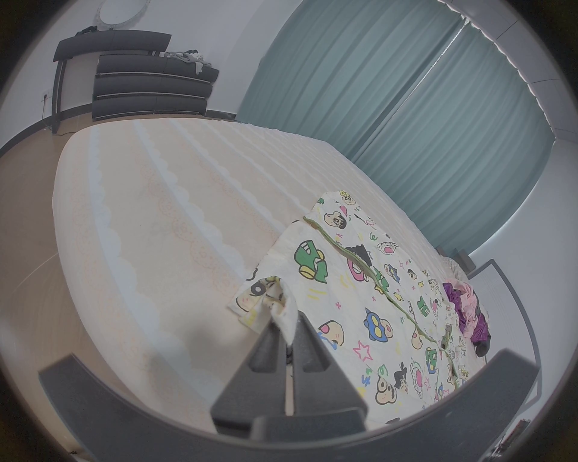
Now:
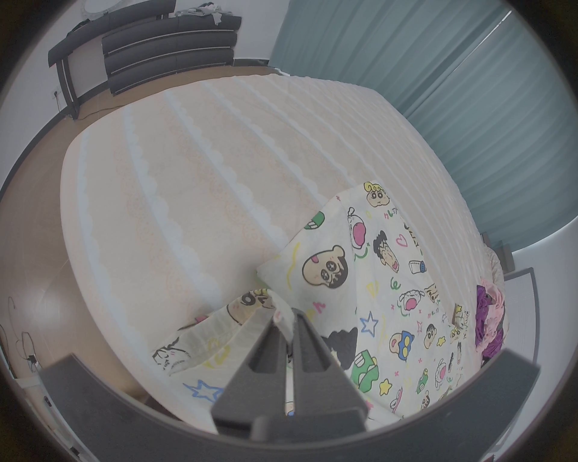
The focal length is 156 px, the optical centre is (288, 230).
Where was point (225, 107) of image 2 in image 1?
[222, 140]
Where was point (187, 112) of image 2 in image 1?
[193, 137]
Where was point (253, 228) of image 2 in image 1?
[260, 219]
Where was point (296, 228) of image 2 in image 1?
[290, 222]
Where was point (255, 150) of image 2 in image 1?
[251, 172]
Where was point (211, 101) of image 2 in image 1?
[210, 134]
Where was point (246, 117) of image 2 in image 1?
[239, 150]
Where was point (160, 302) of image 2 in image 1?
[181, 267]
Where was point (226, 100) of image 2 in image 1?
[222, 136]
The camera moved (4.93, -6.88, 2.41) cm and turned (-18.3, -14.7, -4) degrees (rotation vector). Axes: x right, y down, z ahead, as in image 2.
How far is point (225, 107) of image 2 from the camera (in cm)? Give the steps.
Match in image 1: (222, 140)
Lens distortion: too large to triangulate
Estimated depth ≈ 19.8 cm
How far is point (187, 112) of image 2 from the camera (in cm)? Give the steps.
Match in image 1: (193, 137)
Lens distortion: too large to triangulate
Estimated depth ≈ 17.0 cm
